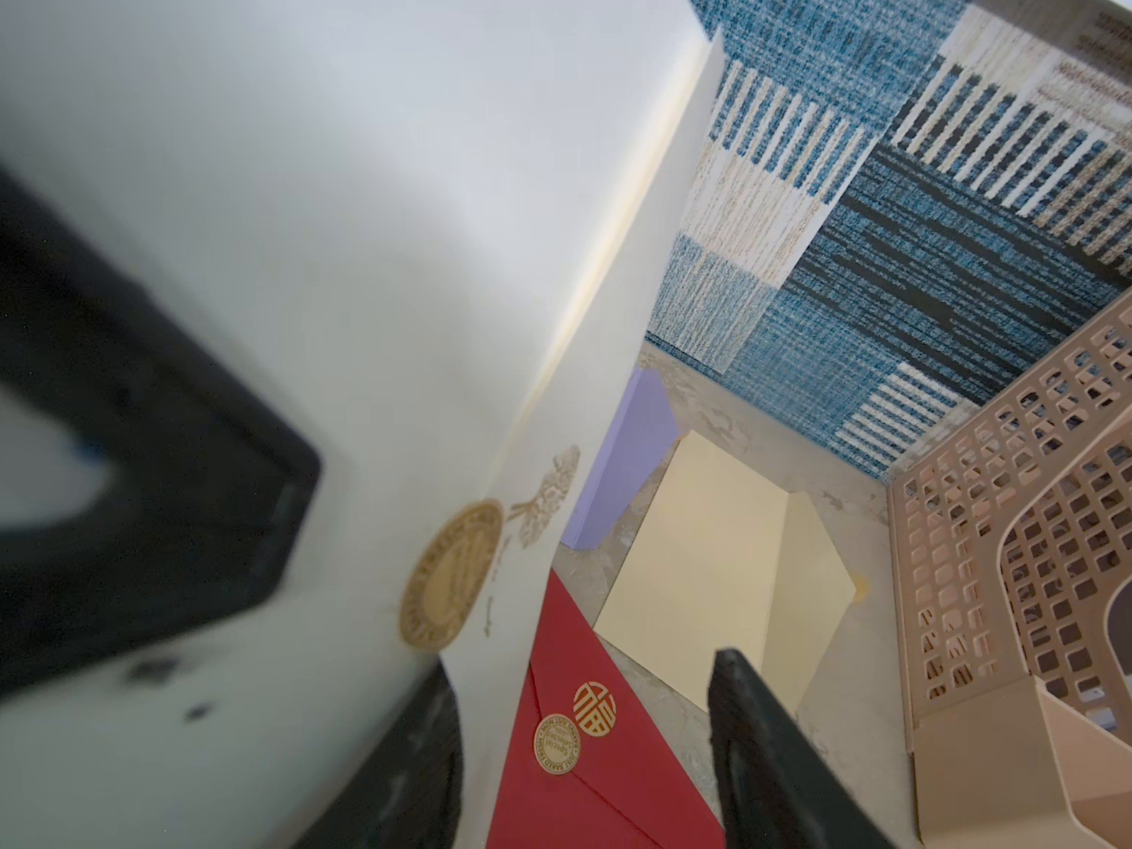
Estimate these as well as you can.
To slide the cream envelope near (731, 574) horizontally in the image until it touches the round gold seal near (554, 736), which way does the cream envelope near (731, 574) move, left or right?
left
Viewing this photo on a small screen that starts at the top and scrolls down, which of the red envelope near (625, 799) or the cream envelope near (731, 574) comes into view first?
the cream envelope
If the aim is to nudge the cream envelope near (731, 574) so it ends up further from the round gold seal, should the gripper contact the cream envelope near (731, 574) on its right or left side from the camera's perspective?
left
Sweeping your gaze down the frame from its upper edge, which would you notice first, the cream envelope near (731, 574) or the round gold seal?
the cream envelope
